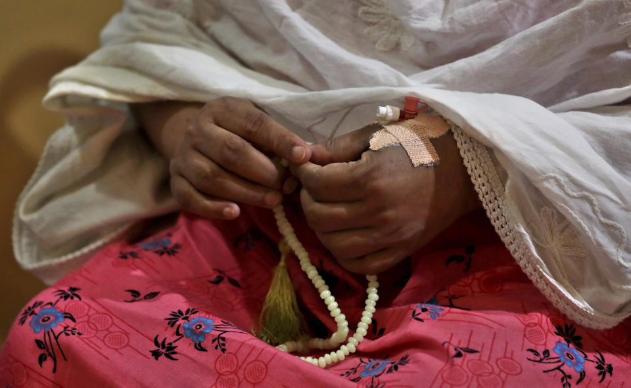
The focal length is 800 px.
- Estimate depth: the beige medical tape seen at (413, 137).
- About 45.4 centimetres from the camera.
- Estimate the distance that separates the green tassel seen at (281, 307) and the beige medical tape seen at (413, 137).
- Around 12.9 centimetres.
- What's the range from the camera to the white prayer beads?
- The depth is 46.9 centimetres.
